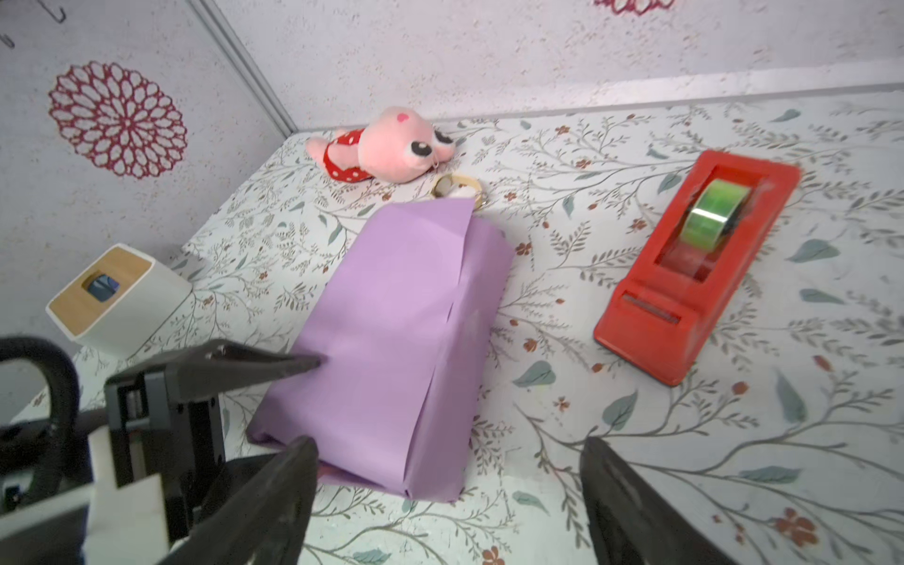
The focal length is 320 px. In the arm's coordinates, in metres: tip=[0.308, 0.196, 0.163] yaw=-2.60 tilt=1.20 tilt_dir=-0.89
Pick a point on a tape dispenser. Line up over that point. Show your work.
Tape dispenser: pixel (695, 264)
Going straight down, the gripper lands at: (524, 514)
Offset right in the image ~ 0.138 m
Offset up in the image ~ 0.114 m
Image right, in the arm's axes = (cos(yaw), sin(yaw)) = (cos(-2.60), sin(-2.60)) = (-0.857, -0.516)
Image up, in the arm's axes = (-sin(yaw), cos(yaw)) = (0.516, -0.857)
Move = offset right * image right + offset up * image up = 0.138 * (-0.857, -0.516) + 0.114 * (0.516, -0.857) = (-0.059, -0.169) m
Goal = tip + move = (0.308, 0.196) + (-0.059, -0.169) = (0.249, 0.027) m
Length of the move = sqrt((-0.059)**2 + (-0.169)**2) = 0.179 m
Lined up already (within 0.02 m)? 0.179 >= 0.02, so no
